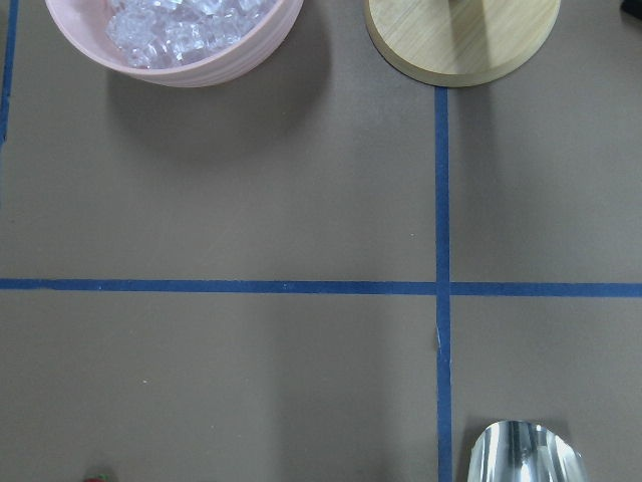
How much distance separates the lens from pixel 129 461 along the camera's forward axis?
1.262ft

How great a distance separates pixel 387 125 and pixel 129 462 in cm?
35.0

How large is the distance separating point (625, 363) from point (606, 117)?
0.590ft

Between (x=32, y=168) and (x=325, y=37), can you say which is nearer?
(x=325, y=37)

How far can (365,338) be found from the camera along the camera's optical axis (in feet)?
1.186

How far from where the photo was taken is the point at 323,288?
0.371m

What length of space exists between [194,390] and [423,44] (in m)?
0.333

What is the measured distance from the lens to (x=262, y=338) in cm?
37.5

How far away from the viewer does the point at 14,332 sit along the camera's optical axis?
41.5 cm

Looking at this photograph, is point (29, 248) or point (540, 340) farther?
point (29, 248)

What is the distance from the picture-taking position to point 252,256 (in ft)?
1.258

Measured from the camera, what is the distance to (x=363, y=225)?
0.370 meters

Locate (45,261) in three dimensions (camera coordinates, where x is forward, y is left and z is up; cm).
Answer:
(41.6, 24.8, -2.0)

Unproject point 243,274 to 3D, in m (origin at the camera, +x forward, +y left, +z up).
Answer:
(0.383, 0.065, -0.029)

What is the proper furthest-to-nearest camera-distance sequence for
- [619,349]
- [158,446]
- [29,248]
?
[29,248] > [158,446] > [619,349]

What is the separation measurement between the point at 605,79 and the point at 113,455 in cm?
49.3

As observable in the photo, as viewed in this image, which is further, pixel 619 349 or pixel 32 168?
pixel 32 168

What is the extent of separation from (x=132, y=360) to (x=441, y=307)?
260mm

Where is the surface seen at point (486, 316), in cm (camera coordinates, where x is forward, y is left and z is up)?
(34.8, -12.3, -5.8)

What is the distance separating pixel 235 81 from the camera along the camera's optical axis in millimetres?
401

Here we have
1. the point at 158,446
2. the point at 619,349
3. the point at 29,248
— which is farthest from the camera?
the point at 29,248

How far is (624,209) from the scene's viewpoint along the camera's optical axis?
339 millimetres

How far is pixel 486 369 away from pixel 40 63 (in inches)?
18.79
